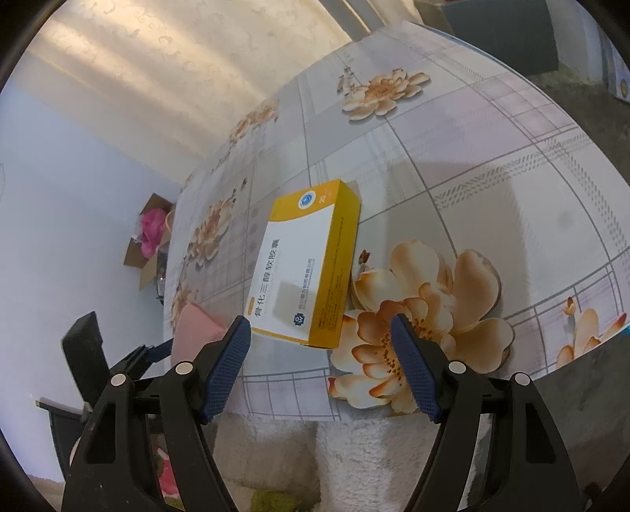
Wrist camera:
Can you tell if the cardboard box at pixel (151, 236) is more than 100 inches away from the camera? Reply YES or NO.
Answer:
NO.
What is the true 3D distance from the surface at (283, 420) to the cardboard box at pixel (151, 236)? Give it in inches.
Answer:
51.2
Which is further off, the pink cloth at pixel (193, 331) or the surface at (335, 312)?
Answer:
pink cloth at pixel (193, 331)
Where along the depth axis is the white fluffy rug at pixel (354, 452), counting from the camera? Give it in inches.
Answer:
5.0
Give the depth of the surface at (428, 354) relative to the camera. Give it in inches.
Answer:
3.1
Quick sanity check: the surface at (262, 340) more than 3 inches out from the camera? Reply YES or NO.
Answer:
YES.
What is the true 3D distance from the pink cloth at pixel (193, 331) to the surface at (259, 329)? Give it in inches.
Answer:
5.2
